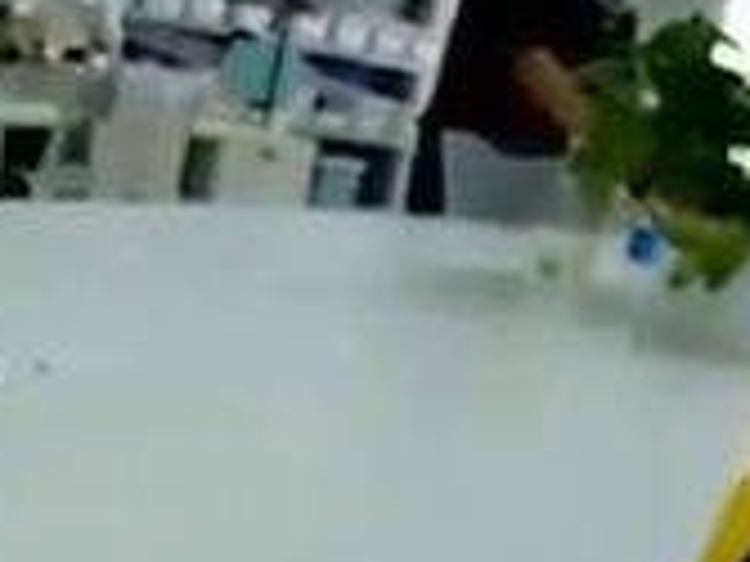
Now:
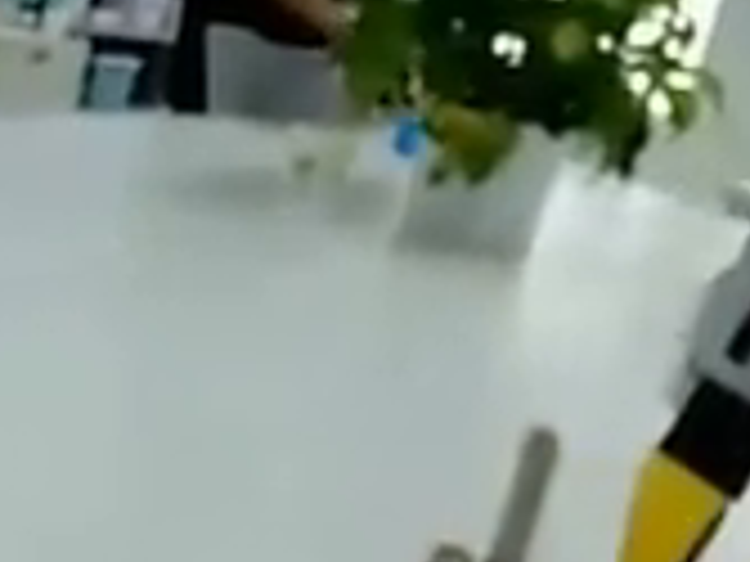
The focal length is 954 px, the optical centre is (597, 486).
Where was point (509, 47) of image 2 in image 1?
[744, 158]
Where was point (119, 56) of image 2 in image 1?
[344, 158]
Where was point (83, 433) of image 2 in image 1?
[356, 496]
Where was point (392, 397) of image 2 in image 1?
[646, 485]
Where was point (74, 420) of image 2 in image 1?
[346, 484]
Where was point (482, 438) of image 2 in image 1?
hidden
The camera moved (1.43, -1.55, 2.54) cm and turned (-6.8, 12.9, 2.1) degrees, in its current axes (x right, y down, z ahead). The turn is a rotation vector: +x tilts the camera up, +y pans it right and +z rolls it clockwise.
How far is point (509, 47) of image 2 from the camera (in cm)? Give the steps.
Same point in image 1: (744, 158)
Lens distortion: too large to triangulate
Depth by eye ≈ 79.2 cm
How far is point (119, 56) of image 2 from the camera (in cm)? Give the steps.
Same point in image 1: (344, 158)
Lens distortion: too large to triangulate
Depth by eye ≈ 402.8 cm
